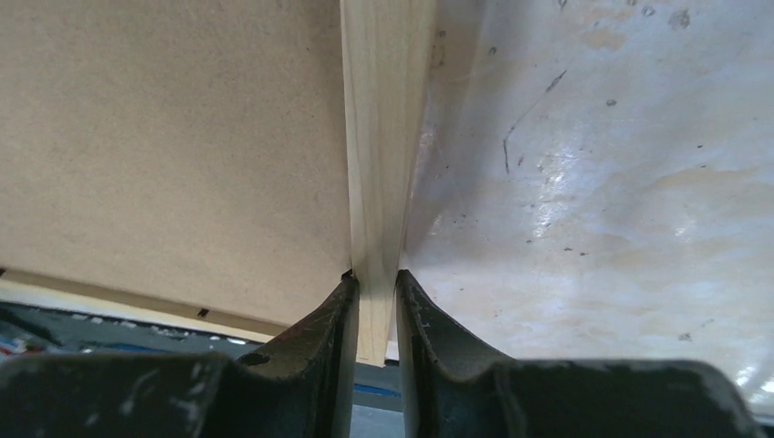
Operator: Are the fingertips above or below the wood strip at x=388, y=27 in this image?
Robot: Below.
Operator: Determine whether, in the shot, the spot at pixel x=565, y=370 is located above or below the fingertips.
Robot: Below.
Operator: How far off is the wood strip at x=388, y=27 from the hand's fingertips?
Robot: About 0.094 m.
